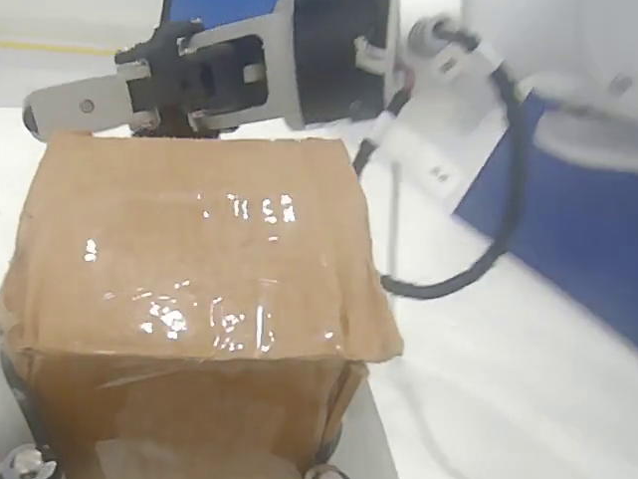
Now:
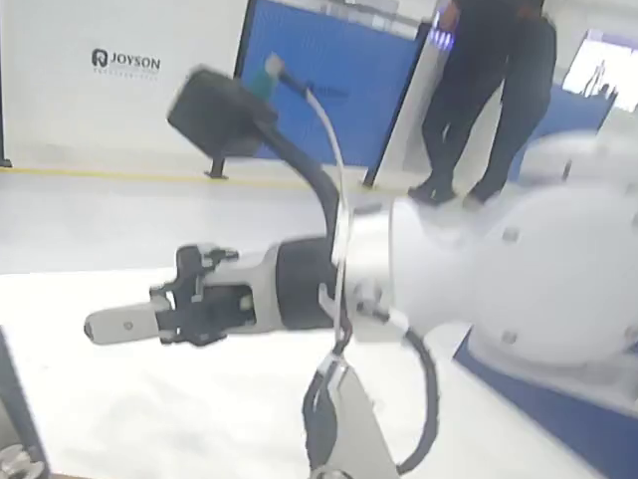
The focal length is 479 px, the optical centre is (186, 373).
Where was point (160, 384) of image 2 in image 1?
hidden
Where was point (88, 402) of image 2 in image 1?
hidden
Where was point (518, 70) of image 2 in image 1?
out of view
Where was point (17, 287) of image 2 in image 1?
out of view
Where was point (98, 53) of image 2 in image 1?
out of view
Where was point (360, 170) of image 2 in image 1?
hidden
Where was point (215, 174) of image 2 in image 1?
hidden
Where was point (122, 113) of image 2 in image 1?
out of view
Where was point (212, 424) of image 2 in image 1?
hidden
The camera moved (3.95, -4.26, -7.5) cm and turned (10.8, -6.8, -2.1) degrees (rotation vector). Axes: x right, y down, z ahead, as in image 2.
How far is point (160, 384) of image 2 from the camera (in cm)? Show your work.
Same point in image 1: hidden, so can't triangulate
Depth by eye ~ 45.2 cm
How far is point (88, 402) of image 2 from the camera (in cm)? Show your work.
Same point in image 1: hidden, so can't triangulate
Depth by eye ~ 41.4 cm
